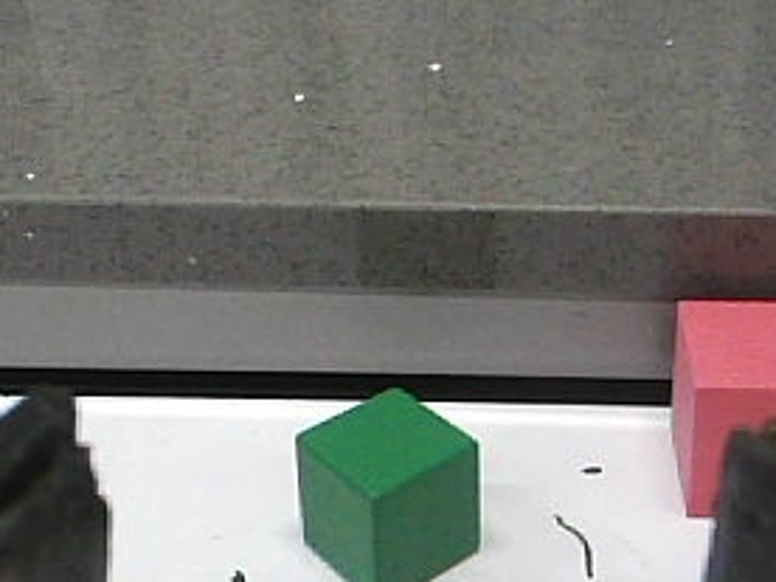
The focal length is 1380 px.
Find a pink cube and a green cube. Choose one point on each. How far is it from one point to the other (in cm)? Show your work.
Pink cube: at (754, 361), depth ~ 51.1 cm
Green cube: at (386, 473), depth ~ 47.3 cm
Difference in the image plane ~ 13.9 cm
Depth difference = 51.1 - 47.3 = 3.8 cm
Distance = sqrt(difference in the image plane**2 + depth difference**2) = sqrt(13.9**2 + 3.8**2) = 14.4 cm
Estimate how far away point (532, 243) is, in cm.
55.9
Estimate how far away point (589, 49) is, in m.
0.71
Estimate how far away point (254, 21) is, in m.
0.76
